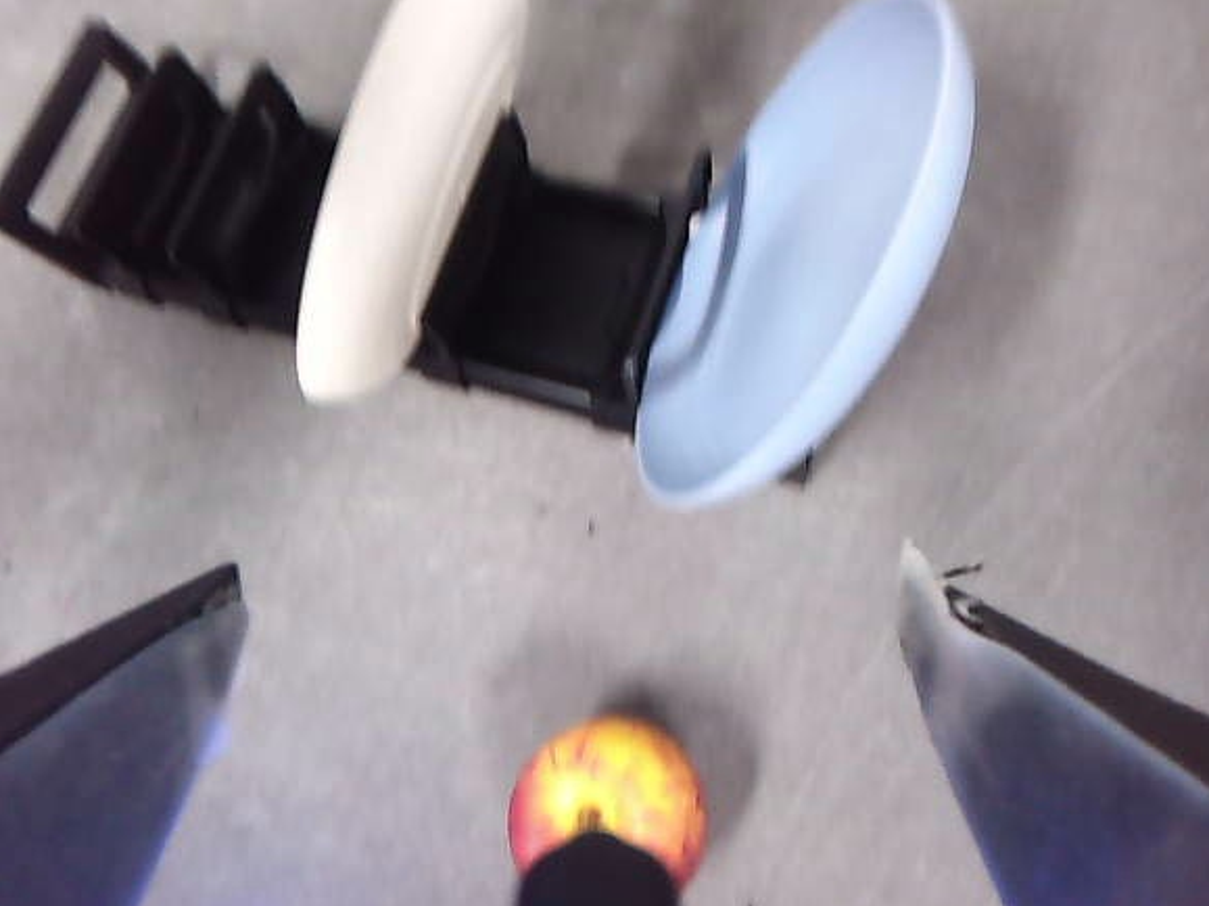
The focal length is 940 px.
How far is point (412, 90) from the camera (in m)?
0.291
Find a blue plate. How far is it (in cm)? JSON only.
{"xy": [817, 245], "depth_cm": 35.6}
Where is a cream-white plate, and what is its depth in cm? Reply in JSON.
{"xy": [416, 153], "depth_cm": 29.7}
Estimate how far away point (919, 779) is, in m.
0.365
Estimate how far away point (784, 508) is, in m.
0.411
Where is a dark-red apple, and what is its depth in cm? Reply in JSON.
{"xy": [606, 792], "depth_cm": 33.1}
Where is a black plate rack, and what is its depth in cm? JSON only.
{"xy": [548, 299], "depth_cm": 45.3}
